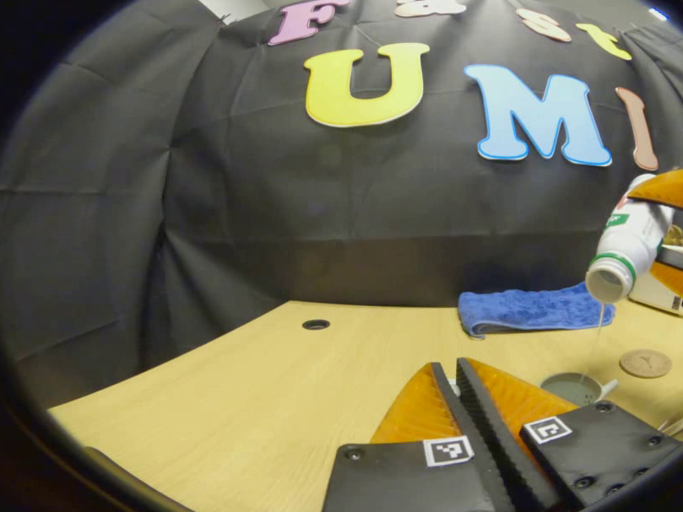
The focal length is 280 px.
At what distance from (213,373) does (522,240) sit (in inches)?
29.81

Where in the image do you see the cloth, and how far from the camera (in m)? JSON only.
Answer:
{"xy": [530, 310], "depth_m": 0.476}

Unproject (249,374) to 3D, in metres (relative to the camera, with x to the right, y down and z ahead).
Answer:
(-0.153, 0.211, 0.371)

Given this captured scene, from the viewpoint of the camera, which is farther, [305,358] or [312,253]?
[312,253]

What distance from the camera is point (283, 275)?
30.62 inches

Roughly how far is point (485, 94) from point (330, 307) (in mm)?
800

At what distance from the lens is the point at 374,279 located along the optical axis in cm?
70.9

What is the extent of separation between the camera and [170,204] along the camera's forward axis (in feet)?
2.649

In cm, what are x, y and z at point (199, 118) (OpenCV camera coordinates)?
(-53.0, -53.5, 73.3)

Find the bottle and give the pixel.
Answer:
(623, 247)

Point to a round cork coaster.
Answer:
(644,363)

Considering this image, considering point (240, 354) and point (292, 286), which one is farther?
point (292, 286)

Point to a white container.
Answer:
(649,292)

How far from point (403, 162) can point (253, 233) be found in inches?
18.97

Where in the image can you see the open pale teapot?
(575,388)

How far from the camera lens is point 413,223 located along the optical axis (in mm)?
647

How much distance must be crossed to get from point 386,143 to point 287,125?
0.968 ft

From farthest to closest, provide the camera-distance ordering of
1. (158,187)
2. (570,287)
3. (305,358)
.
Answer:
(158,187) → (570,287) → (305,358)

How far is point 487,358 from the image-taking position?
371mm

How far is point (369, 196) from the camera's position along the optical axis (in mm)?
659

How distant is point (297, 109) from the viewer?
65.6 cm

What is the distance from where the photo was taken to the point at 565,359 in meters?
0.291
